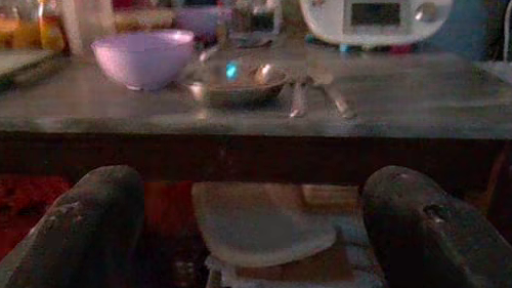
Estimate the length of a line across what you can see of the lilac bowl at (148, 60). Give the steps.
Actual size ≈ 12.9 cm
Opposite edges: (100, 65), (192, 57)
Size in pixels = √((192 − 100)² + (65 − 57)²) = 92 px
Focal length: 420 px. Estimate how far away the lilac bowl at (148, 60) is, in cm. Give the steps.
Depth = focal length × actual size / size in pixels = 420 × 12.9 / 92 = 58.9 cm
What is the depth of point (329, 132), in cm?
46.1
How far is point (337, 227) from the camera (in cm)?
97.5
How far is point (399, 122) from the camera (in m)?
0.46
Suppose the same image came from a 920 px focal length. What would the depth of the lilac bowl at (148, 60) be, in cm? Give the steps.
Depth = focal length × actual size / size in pixels = 920 × 12.9 / 92 = 129.0 cm
